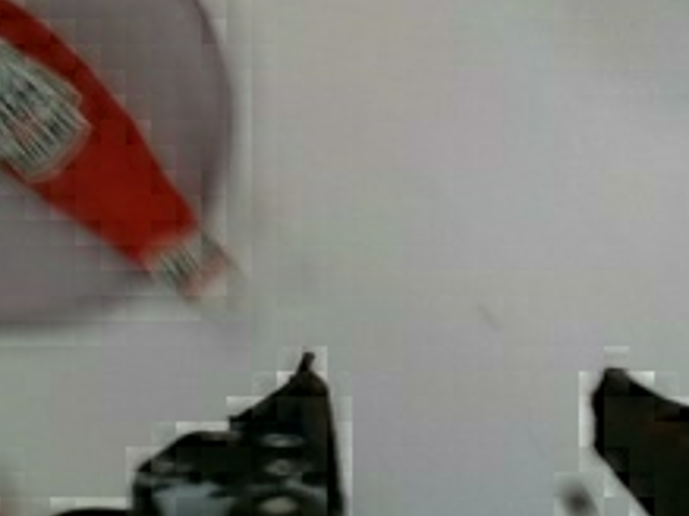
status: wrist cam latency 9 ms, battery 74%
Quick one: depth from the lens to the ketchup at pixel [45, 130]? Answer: 488 mm
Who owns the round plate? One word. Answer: Unknown
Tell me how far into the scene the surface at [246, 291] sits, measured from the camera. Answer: 532 mm
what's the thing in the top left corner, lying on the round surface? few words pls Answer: Red ketchup-style bottle
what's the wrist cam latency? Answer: The wrist cam latency is 9 ms.
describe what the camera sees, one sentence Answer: A blurry view of a red bottle with a white label lying on a round greyish plate on a pale surface, with dark gripper fingers at the bottom edge.
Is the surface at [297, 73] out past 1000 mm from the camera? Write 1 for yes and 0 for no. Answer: 0
